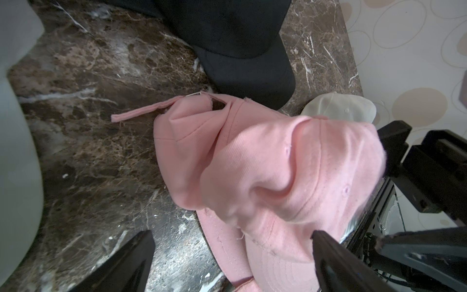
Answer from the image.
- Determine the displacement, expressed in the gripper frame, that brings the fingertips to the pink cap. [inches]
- right by 1.0 in / up by 1.1 in / forward by 0.6 in
